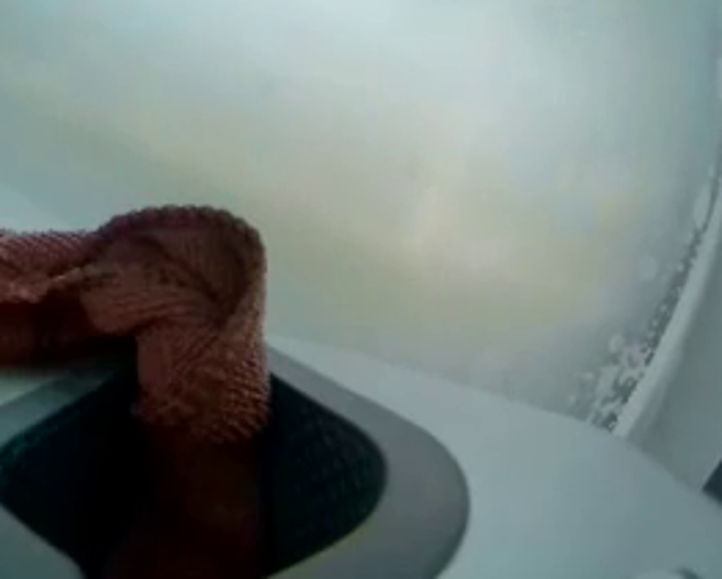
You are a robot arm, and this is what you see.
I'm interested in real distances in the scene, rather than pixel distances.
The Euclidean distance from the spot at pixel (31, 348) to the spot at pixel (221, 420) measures 45 mm.
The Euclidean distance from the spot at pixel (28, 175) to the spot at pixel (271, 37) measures 98 mm.
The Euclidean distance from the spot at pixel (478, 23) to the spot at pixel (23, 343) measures 159 mm.
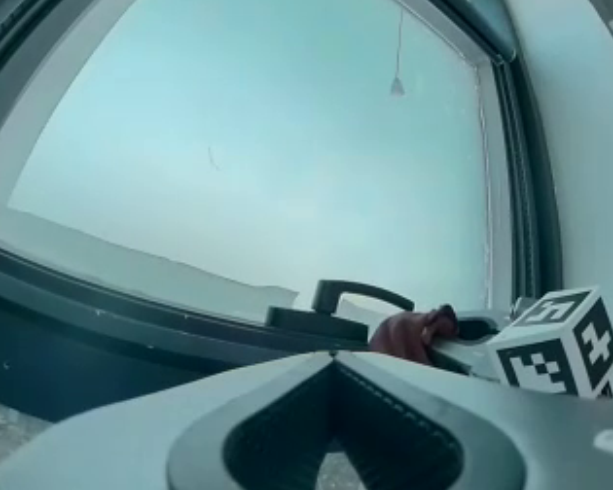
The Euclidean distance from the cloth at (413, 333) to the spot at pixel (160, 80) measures 389 mm.
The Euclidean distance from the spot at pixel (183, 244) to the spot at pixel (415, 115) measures 446 mm.
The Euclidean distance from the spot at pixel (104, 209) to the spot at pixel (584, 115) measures 868 mm.
